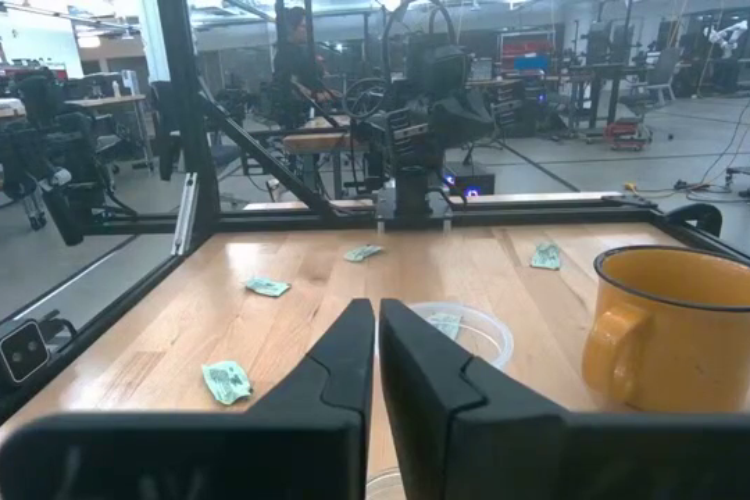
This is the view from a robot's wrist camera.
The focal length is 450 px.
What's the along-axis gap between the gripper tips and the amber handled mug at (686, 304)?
Approximately 6.2 inches.

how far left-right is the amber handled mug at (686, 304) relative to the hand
Probably 8.3 inches to the right.

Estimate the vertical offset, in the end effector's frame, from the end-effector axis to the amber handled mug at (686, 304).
Shift 3.0 inches down.

